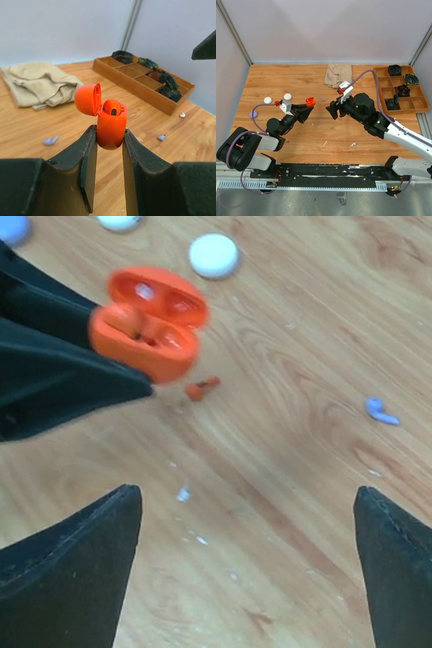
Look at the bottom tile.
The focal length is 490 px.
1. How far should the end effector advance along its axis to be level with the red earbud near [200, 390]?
9.3 in
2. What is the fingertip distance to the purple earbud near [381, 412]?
12.0 in
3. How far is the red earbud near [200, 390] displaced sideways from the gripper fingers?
2.1 in to the left
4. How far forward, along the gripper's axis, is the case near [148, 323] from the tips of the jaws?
3.9 in
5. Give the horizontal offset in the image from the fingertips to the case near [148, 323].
1.9 in to the left
